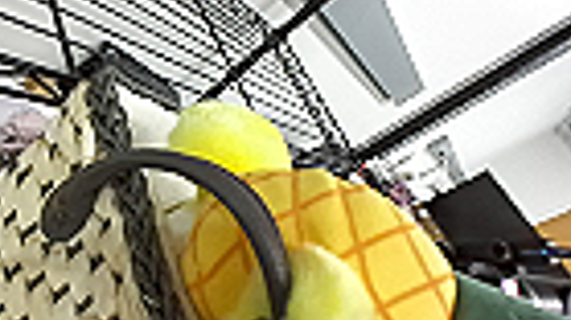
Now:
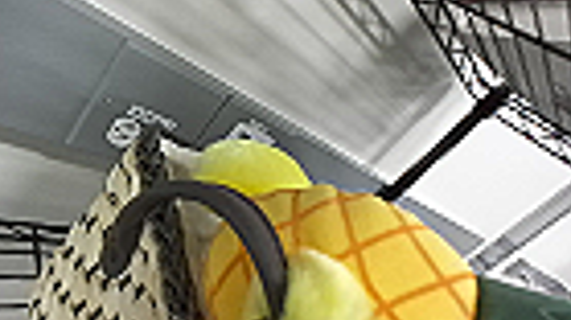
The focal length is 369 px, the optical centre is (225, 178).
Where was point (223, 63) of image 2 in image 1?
out of view
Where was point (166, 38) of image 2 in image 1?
out of view
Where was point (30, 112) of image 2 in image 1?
out of view
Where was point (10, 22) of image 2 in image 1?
out of view
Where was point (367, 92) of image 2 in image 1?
out of view
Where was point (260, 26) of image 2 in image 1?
out of view
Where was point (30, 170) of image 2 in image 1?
out of view
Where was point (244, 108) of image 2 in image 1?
out of view
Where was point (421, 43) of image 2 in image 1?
out of view
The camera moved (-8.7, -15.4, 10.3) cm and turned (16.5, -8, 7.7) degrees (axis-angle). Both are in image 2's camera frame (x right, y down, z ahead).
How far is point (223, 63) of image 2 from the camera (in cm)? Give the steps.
Match in image 1: out of view, so can't triangulate
Estimated depth ≈ 42.9 cm
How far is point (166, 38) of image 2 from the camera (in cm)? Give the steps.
Match in image 1: out of view, so can't triangulate
Estimated depth ≈ 37.9 cm
